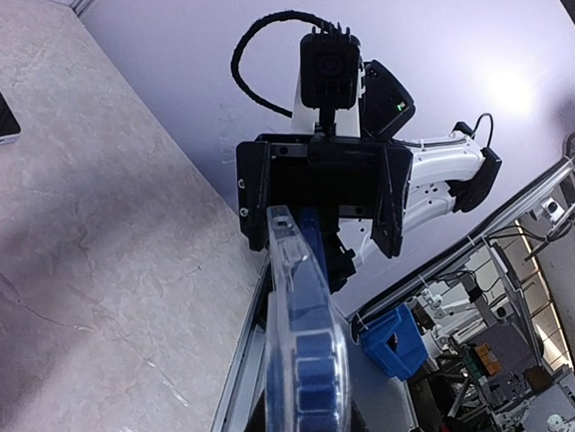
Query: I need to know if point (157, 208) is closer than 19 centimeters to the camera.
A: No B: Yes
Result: A
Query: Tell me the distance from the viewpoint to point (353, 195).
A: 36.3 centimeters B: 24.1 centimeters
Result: B
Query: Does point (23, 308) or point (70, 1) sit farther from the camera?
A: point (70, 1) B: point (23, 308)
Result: A
